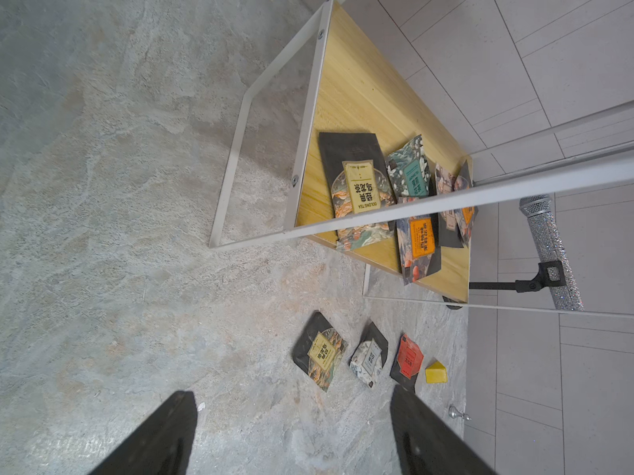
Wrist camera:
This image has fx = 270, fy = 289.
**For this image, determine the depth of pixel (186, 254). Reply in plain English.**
The estimated depth of pixel (186, 254) from the camera is 11.0 inches.

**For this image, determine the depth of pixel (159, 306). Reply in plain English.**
The estimated depth of pixel (159, 306) from the camera is 10.1 inches.

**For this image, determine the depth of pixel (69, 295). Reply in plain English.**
The estimated depth of pixel (69, 295) from the camera is 8.3 inches.

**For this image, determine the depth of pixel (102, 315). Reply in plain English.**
The estimated depth of pixel (102, 315) from the camera is 8.9 inches.

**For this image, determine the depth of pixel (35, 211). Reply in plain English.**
The estimated depth of pixel (35, 211) from the camera is 8.0 inches.

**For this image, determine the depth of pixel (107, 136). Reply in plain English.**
The estimated depth of pixel (107, 136) from the camera is 9.6 inches.

